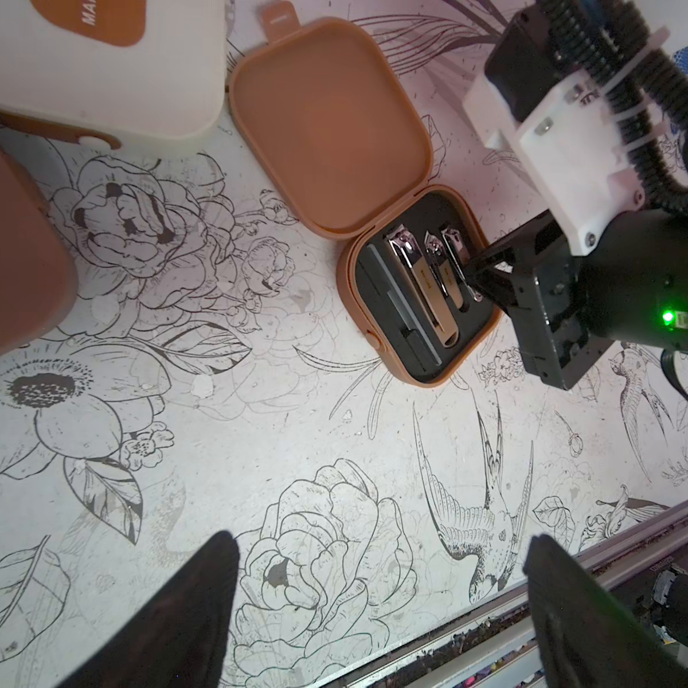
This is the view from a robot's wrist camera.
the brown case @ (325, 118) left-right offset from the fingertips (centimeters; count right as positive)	-3.7
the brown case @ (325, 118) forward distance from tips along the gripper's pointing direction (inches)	8.2
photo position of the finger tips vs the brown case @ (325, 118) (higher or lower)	lower
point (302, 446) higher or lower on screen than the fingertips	higher
